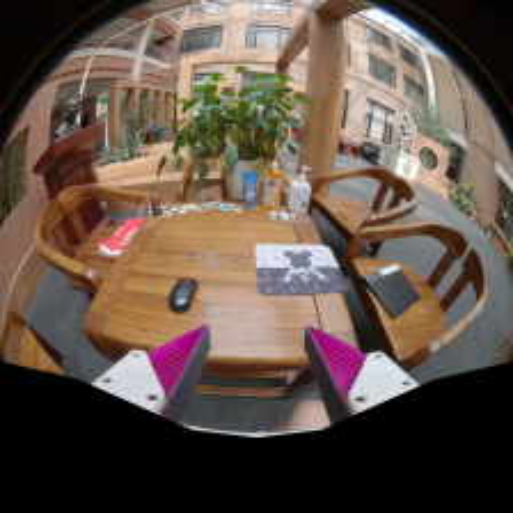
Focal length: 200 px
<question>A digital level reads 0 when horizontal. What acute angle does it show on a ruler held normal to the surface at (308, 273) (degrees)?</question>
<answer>88</answer>
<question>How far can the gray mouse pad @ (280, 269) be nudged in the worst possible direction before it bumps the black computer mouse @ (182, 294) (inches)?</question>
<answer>6</answer>
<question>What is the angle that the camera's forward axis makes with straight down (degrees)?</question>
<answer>49</answer>
